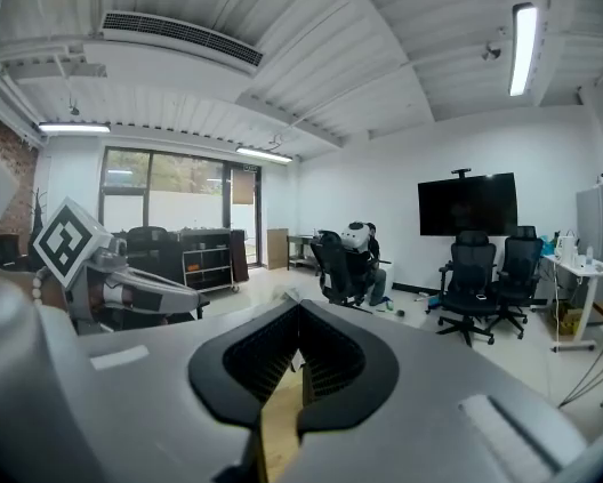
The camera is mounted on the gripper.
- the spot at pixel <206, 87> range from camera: 1.25 meters
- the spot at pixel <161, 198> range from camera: 2.89 meters
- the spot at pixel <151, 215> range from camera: 2.78 meters
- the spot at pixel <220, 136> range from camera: 2.96 meters
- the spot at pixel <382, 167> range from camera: 2.75 meters
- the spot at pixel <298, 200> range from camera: 4.40 meters
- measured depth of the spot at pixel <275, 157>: 3.16 meters
